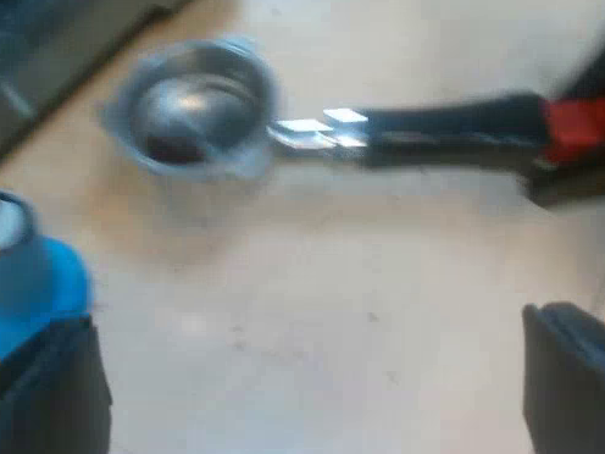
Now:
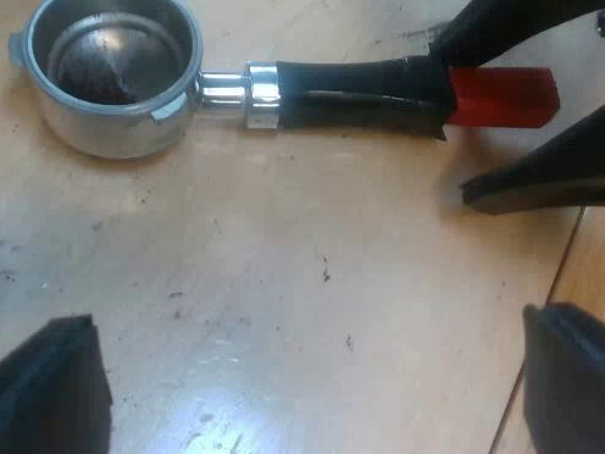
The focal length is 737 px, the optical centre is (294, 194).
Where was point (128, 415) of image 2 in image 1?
[190, 432]
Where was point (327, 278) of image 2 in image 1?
[371, 324]
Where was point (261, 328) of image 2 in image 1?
[309, 365]
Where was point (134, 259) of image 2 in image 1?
[202, 299]
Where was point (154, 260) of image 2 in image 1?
[219, 301]
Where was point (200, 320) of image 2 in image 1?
[256, 354]
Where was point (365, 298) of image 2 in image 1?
[405, 343]
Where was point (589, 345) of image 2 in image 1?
on the gripper
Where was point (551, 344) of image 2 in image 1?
on the gripper
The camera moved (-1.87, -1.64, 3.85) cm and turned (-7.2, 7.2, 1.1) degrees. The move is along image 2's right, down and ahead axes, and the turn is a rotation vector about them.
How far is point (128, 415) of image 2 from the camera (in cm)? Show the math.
Match in image 1: (190, 432)
Lens distortion: small
Without the rotation = (190, 432) rotated by (7.2, -7.2, -1.1) degrees = (102, 341)
Parallax in y = 341 - 415 = -74 px
Pixels from centre = 341 - 194 = 147 px
Depth = (focal length * move down - pixels from centre * move ahead) / parallax = (737 * (-1.64) - 147 * 3.85) / (-74) = (-1208.68 - 565.95) / (-74) = -1774.63 / (-74) = 24.0 cm
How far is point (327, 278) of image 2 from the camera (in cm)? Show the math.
Match in image 1: (371, 324)
Lens distortion: small
Without the rotation = (371, 324) rotated by (7.2, -7.2, -1.1) degrees = (279, 229)
Parallax in y = 229 - 278 = -49 px
Pixels from centre = 229 - 194 = 35 px
Depth = (focal length * move down - pixels from centre * move ahead) / parallax = (737 * (-1.64) - 35 * 3.85) / (-49) = (-1208.68 - 134.75) / (-49) = -1343.43 / (-49) = 27.4 cm
